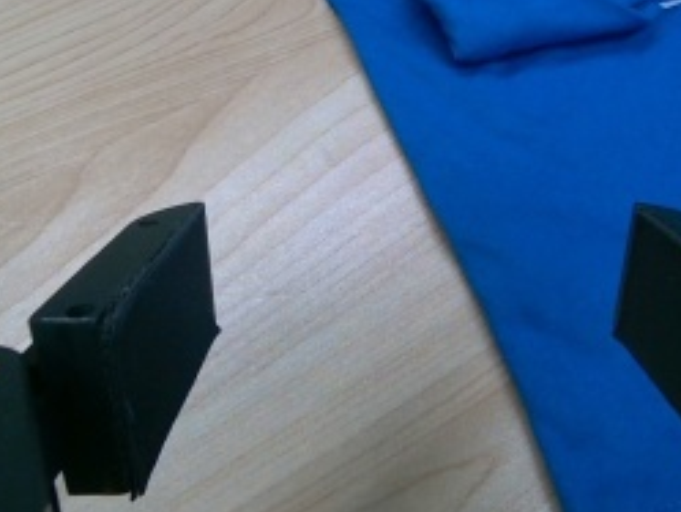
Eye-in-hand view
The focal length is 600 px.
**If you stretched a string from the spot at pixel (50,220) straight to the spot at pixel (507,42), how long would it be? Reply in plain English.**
My estimate is 0.147 m.

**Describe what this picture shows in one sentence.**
A blue cloth lies on a light wood-grain surface, with the black fingers of a gripper visible at the left and right.

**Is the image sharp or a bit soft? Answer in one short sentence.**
The image is a bit soft and grainy.

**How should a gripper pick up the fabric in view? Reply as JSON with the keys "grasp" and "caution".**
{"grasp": "pinch a raised fold or an edge and lift slowly", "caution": "avoid pressing the fingers hard into the table"}

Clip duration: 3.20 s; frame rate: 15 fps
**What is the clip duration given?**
3.20 s

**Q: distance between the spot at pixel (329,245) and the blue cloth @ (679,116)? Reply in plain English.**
Just about 0.120 m.

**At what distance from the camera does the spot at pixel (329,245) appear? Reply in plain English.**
Looks like 0.164 m.

